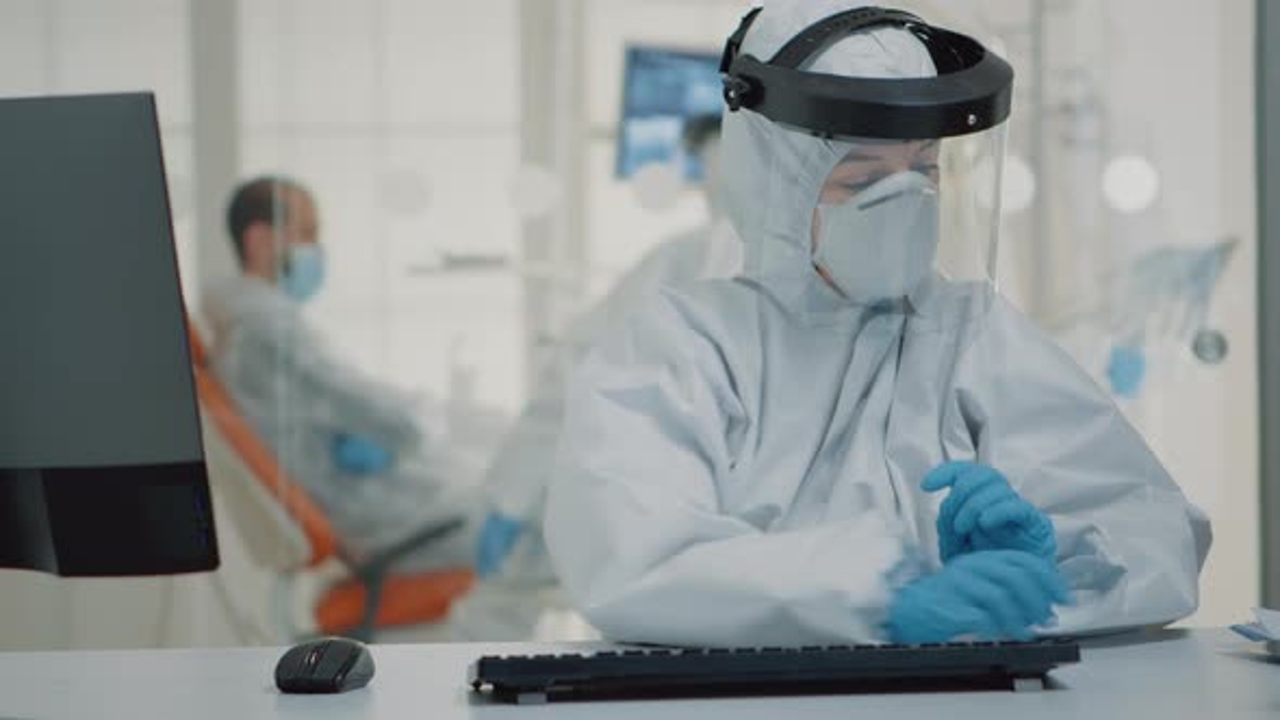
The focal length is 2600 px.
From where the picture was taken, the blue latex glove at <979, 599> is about 2.079 meters away.
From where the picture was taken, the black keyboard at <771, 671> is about 1.891 meters away.
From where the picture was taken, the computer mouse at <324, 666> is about 1.935 meters away.
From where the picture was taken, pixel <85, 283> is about 1.927 meters away.
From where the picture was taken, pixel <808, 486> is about 2.356 meters away.
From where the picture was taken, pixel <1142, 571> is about 2.217 meters away.
